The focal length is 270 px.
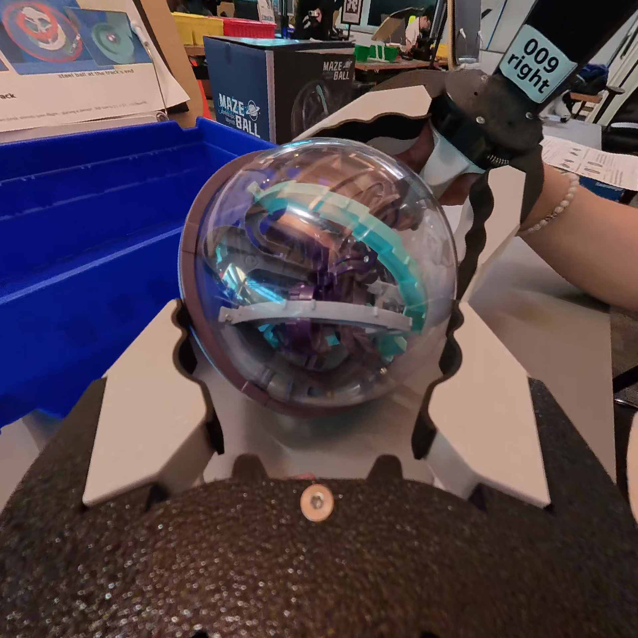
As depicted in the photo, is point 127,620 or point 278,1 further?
point 278,1

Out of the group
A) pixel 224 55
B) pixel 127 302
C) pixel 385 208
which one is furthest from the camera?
pixel 224 55

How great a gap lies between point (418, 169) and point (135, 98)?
31.2 cm

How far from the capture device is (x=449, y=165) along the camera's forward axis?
197mm

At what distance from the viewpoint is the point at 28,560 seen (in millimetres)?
46

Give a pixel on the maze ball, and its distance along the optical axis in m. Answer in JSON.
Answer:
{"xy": [317, 276], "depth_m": 0.118}

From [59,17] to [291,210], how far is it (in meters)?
0.35

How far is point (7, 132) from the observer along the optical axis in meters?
0.23

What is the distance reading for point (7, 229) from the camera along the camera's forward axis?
0.801 feet

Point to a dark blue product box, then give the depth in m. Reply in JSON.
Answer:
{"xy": [241, 86], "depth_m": 0.396}

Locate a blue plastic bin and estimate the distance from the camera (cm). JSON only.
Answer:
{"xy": [86, 224], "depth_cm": 28.7}

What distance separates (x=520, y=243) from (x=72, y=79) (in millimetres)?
561

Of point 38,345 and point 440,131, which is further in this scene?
point 440,131

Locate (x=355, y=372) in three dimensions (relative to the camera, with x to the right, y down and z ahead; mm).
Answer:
(17, 25, 126)

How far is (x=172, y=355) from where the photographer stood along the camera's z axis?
0.09 m

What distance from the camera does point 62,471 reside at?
0.191ft

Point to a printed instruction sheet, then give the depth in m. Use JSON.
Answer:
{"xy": [86, 69], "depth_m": 0.264}

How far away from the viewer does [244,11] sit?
14.017 ft

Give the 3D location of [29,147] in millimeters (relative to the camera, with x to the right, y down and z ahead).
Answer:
(-253, -150, 234)

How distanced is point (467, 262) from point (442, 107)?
0.374ft

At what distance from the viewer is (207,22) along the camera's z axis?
141.6cm
